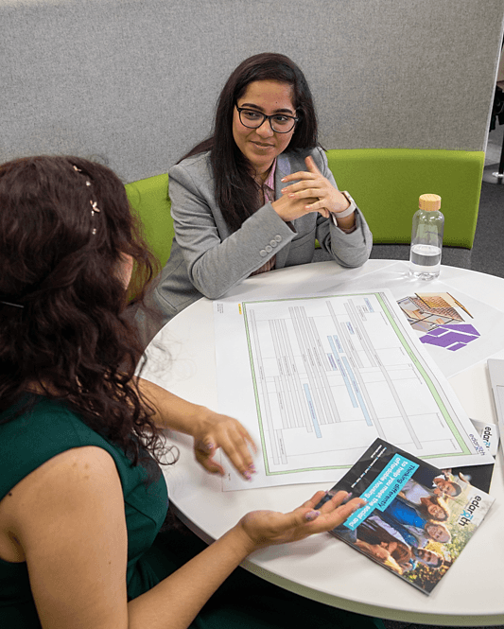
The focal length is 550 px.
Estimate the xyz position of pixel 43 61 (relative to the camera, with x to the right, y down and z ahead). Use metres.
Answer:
(-0.68, -0.83, 1.81)

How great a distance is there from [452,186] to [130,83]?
1380 mm

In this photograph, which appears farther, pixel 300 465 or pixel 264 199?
pixel 264 199

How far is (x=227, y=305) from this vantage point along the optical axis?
56.3 inches

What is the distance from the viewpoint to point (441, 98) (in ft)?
7.75

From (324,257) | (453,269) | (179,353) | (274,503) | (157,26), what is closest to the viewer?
(274,503)

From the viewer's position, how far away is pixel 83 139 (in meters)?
1.99

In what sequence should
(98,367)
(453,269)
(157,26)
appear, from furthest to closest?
(157,26) > (453,269) > (98,367)

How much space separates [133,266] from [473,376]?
0.72 m

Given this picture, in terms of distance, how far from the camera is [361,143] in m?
2.46

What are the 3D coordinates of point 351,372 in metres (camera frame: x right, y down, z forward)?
(0.20, 0.12, 1.14)

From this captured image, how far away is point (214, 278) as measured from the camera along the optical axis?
1.44 metres

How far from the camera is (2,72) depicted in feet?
5.72

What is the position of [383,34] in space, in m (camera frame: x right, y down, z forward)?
(0.53, -1.13, 2.24)

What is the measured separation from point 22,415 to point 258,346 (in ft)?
2.02

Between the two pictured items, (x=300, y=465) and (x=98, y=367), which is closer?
(x=98, y=367)

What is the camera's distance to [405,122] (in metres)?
2.41

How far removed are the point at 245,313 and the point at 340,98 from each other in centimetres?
140

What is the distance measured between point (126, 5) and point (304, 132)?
0.79 metres

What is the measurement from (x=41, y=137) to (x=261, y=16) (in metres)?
0.96

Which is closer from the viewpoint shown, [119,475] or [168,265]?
[119,475]

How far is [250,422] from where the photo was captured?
1.03 metres

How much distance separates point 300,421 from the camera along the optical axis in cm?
102
